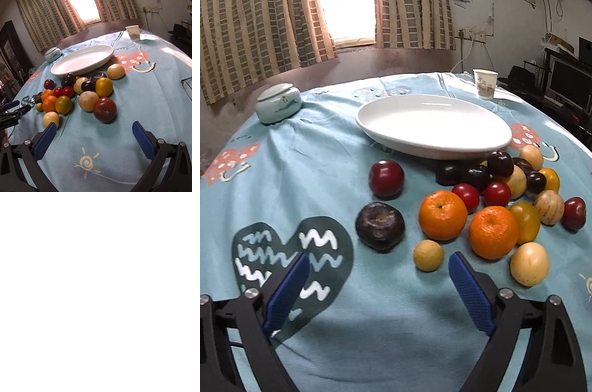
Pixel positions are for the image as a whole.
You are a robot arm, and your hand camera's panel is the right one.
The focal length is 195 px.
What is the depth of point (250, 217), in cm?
20.7
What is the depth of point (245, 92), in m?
0.850
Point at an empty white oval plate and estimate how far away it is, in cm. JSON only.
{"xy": [432, 123], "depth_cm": 32.2}
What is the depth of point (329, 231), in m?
0.187
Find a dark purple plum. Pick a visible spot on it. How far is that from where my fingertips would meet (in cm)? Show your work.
Where the fingertips would meet: pixel (378, 250), depth ~ 13.1 cm
Dark purple plum: pixel (380, 226), depth ~ 16.5 cm
Ahead = object depth - fingertip depth = 16.5 - 13.1 = 3.4 cm
Right of the fingertips ~ 0.2 cm
Down from the fingertips ~ -1.3 cm
Straight-line distance = sqrt(ahead**2 + right**2 + down**2) = sqrt(3.4**2 + 0.2**2 + (-1.3)**2) = 3.6 cm
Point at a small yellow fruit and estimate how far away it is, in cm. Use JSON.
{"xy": [428, 255], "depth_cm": 14.2}
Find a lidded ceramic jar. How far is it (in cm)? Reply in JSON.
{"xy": [278, 102], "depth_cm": 40.3}
